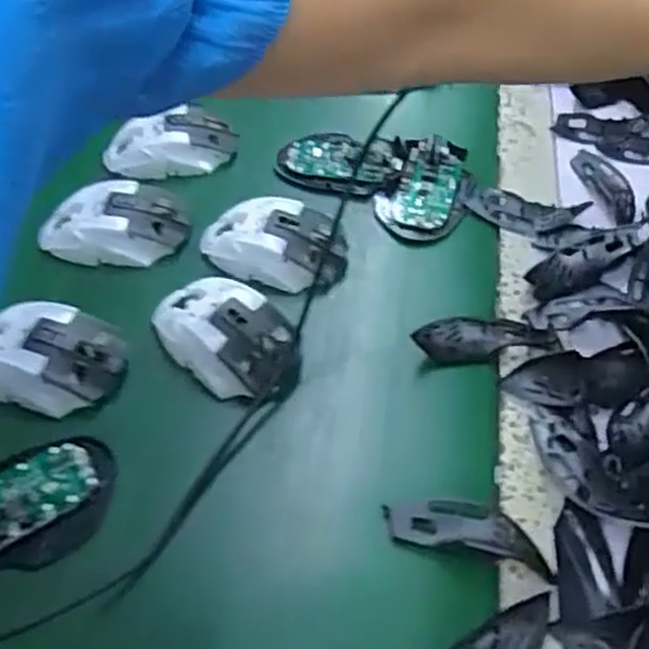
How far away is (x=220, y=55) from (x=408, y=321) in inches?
14.57

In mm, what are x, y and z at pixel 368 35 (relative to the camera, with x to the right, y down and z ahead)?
(16, -107, 266)

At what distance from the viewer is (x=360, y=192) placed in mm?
639

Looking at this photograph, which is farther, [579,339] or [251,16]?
[579,339]

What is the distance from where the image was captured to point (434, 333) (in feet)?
1.751

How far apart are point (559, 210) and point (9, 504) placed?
436mm

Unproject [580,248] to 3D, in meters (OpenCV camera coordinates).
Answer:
(0.195, -0.058, 0.557)

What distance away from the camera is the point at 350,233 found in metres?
0.611

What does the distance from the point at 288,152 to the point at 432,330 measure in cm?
23.4

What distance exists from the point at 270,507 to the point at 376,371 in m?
0.134

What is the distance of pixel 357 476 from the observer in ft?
1.956

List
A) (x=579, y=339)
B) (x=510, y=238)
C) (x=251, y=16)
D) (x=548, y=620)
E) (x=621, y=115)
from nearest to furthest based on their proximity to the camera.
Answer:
(x=251, y=16), (x=548, y=620), (x=579, y=339), (x=510, y=238), (x=621, y=115)

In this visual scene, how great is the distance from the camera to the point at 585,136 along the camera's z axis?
2.168 feet

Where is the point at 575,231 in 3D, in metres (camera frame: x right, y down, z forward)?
(0.201, -0.074, 0.584)

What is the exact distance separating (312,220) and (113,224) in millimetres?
153

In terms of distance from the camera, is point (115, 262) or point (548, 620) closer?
point (548, 620)

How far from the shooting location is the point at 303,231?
585 millimetres

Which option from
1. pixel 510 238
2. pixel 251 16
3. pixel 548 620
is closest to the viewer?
pixel 251 16

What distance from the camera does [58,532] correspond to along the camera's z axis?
482mm

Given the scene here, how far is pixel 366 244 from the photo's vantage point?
23.85 inches

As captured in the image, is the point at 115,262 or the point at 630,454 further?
the point at 115,262

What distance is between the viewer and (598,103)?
0.683 metres

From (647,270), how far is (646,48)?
0.819 feet
